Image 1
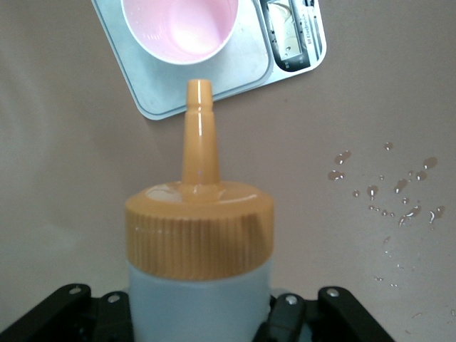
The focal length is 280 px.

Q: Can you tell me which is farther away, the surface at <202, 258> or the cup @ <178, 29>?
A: the cup @ <178, 29>
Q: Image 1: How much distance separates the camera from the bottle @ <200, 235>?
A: 8 centimeters
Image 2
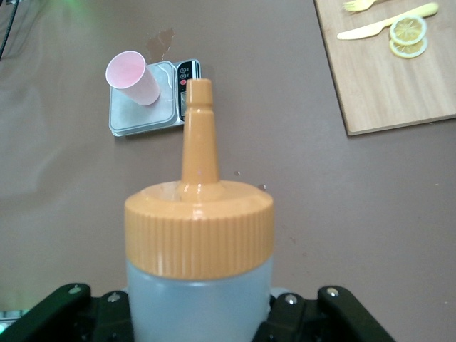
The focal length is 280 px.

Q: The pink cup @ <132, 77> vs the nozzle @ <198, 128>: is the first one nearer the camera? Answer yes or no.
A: no
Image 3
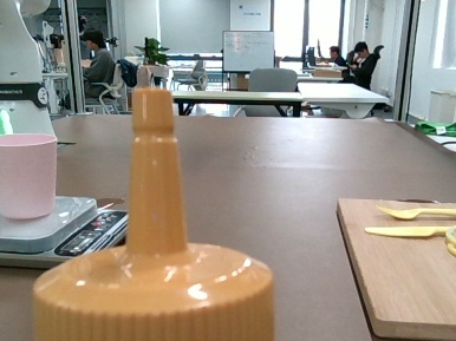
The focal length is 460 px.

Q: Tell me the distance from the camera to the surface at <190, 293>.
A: 9 centimeters
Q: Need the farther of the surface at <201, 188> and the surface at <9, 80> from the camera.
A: the surface at <9, 80>
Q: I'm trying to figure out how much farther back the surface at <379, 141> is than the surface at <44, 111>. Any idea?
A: 17 centimeters
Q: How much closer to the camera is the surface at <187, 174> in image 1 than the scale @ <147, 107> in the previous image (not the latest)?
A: 28 centimeters
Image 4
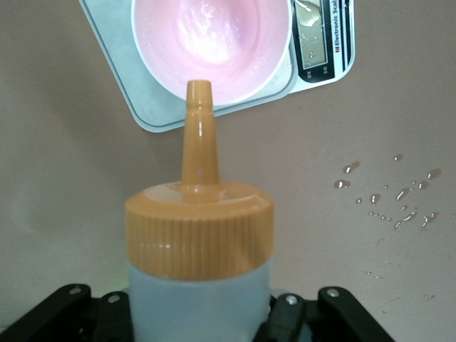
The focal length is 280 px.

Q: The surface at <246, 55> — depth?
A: 21 centimeters
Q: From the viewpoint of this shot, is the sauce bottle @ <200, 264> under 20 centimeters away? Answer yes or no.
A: yes
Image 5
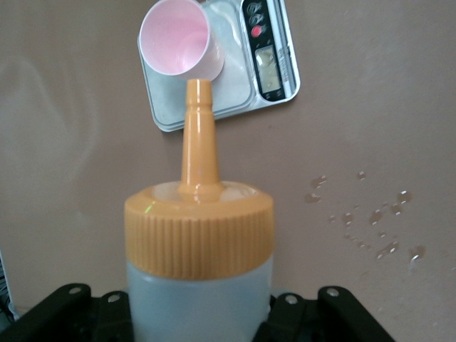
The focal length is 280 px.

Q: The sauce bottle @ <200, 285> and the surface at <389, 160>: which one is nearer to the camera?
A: the sauce bottle @ <200, 285>
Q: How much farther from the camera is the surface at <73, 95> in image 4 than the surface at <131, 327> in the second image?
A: 17 centimeters
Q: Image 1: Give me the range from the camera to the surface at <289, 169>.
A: 34 centimeters
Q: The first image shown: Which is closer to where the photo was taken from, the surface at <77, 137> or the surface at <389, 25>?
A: the surface at <389, 25>
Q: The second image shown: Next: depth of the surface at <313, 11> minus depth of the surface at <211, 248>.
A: 49 centimeters
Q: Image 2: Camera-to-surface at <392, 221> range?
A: 44 centimeters
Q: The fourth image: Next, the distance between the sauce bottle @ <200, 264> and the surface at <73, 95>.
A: 26 centimeters
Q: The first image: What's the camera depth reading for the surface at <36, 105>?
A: 33 centimeters
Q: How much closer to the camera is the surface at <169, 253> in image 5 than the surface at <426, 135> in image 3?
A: 124 centimeters
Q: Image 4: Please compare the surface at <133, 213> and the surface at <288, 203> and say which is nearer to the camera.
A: the surface at <133, 213>
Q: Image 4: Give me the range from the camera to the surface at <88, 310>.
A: 10 centimeters
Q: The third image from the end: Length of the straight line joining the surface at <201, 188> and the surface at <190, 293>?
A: 69 centimeters
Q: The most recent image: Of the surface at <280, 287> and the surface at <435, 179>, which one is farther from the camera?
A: the surface at <280, 287>
